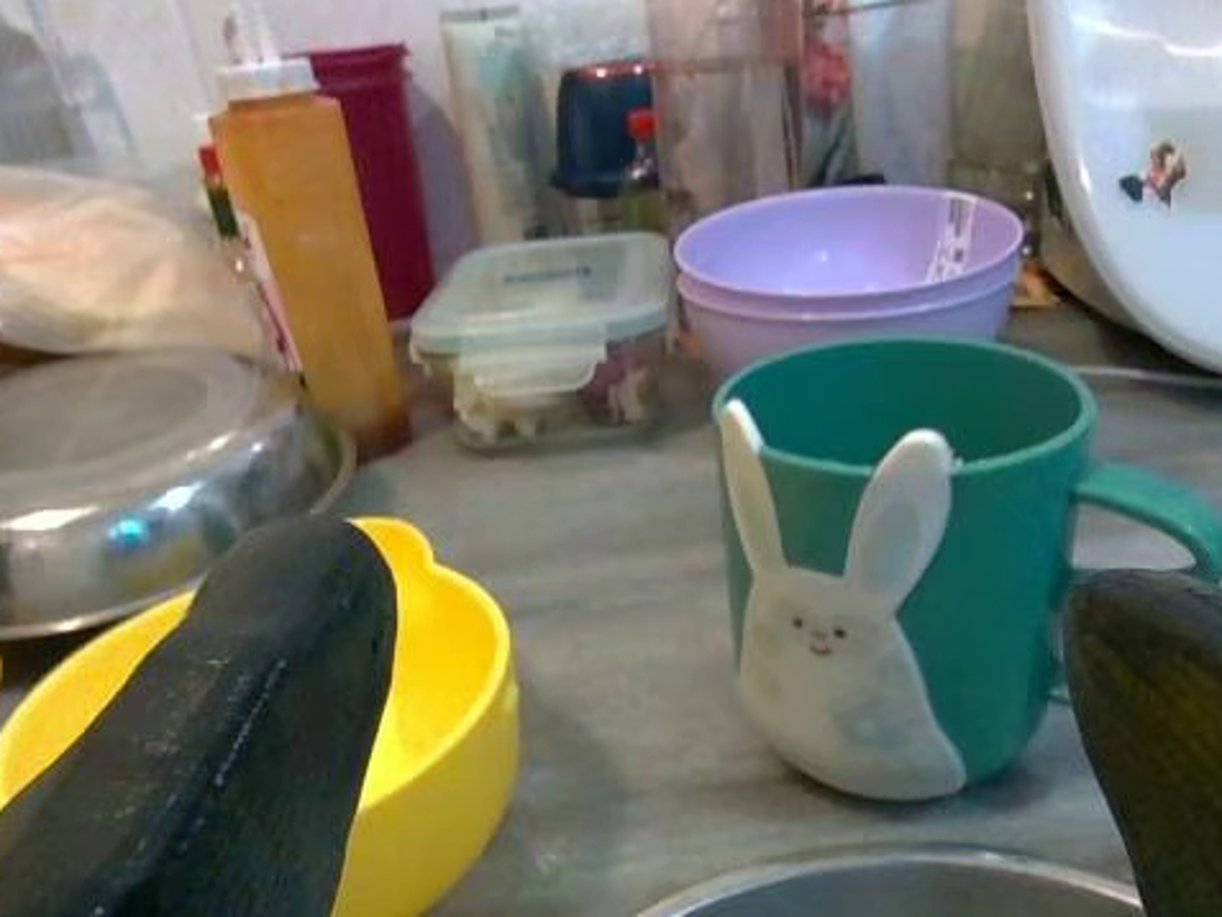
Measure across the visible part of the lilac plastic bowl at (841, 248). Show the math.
Physical span ≈ 14.2 cm
Edges: (675, 253), (1018, 243)
Span in the image = sqrt((1018 - 675)^2 + (253 - 243)^2) = 343 px
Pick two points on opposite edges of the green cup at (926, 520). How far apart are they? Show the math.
Physical span ≈ 10.3 cm
Edges: (739, 687), (1082, 383)
Span in the image = sqrt((1082 - 739)^2 + (687 - 383)^2) = 458 px
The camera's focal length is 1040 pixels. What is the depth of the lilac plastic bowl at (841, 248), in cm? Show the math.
Depth = focal length * physical span / span in the image = 1040 * 14.2 / 343 = 43.1 cm
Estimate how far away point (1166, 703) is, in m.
0.082
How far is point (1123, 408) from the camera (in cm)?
43.6
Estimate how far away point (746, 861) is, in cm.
23.7
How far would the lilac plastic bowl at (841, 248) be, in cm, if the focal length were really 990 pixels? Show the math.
Depth = focal length * physical span / span in the image = 990 * 14.2 / 343 = 41.0 cm
